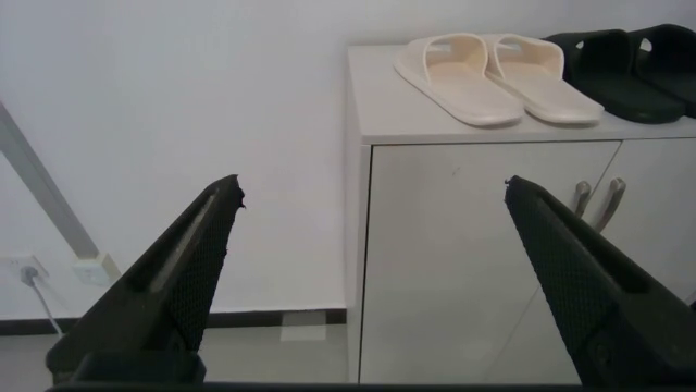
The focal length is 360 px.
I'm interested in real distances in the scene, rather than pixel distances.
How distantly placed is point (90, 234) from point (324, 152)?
47.6 centimetres

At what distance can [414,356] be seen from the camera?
1.782 ft

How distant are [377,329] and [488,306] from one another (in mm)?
149

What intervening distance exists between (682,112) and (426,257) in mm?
268

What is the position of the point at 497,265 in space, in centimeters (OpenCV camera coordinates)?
(17.6, 7.2, 40.6)

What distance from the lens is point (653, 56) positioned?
0.371 m

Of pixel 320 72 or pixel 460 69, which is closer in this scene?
pixel 460 69

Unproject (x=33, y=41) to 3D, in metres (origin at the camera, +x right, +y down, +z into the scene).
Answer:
(-0.410, -0.212, 0.465)

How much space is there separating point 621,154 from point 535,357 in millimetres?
408

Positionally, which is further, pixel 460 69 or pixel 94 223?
pixel 94 223

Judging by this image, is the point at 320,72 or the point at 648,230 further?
the point at 320,72

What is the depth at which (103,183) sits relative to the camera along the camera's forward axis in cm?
60.1

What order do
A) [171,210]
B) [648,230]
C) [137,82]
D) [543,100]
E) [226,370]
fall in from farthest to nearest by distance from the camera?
1. [226,370]
2. [171,210]
3. [137,82]
4. [648,230]
5. [543,100]

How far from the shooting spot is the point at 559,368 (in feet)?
2.061

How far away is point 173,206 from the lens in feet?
2.097

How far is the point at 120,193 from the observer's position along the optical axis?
615 mm

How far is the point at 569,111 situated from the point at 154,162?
0.580m

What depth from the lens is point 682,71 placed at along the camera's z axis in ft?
1.184

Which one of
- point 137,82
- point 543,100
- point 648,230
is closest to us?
point 543,100

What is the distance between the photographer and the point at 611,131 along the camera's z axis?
30.5 cm

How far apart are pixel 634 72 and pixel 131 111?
64.6 centimetres

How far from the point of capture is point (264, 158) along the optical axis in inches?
23.30

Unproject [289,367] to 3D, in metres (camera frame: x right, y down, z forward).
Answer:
(-0.125, 0.380, 0.815)
